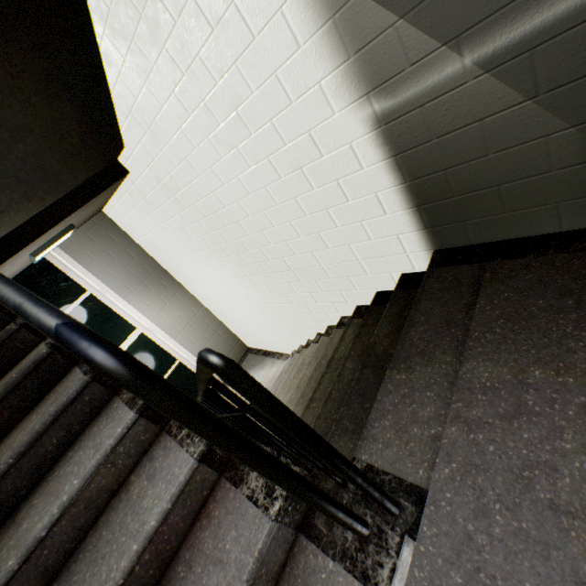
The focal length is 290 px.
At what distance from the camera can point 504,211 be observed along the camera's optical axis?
1.51 meters

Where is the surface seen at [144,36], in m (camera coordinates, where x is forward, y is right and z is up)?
(1.79, -0.91, 1.57)

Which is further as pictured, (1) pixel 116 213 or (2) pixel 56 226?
(1) pixel 116 213

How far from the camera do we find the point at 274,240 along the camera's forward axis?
8.87 ft

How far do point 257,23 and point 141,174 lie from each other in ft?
6.86

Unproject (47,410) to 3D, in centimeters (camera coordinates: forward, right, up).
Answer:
(129, -108, -52)

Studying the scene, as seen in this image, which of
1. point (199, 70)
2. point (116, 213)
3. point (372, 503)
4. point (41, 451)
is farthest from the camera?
point (116, 213)

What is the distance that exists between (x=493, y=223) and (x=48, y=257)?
16.4 feet

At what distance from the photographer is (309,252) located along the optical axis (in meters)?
2.58

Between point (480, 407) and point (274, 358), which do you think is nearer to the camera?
point (480, 407)

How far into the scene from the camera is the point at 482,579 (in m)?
0.82

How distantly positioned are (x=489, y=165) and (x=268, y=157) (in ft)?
4.27

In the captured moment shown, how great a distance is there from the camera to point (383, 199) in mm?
1810

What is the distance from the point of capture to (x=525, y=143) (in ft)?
4.13

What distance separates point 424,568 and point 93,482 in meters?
1.20

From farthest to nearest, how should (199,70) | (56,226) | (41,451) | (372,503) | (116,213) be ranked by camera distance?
1. (116,213)
2. (56,226)
3. (199,70)
4. (41,451)
5. (372,503)

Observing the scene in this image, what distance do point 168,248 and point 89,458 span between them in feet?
11.1

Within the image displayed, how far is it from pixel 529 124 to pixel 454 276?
0.75 m

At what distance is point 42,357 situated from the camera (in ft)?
4.83

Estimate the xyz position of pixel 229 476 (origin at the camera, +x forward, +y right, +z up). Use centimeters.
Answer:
(113, -25, -71)

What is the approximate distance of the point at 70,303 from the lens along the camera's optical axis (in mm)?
4121

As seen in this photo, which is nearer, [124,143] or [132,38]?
[132,38]

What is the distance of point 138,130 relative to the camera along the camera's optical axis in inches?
98.0
